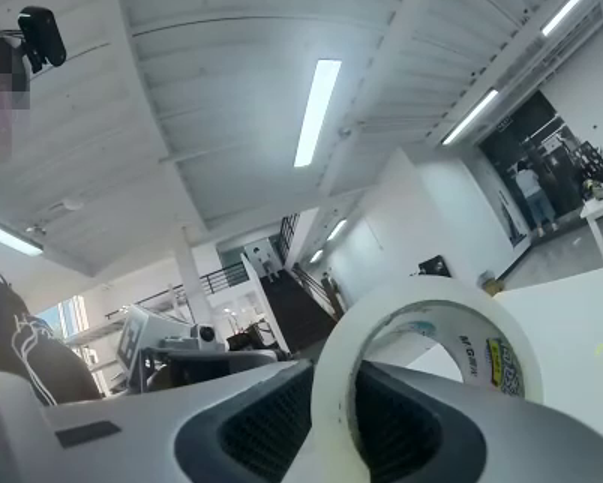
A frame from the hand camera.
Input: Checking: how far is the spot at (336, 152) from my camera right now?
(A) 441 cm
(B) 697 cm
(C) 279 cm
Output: C
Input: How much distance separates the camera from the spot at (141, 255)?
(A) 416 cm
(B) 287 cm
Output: B
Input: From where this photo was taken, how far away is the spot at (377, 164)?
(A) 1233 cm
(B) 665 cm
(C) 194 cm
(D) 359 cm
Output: D
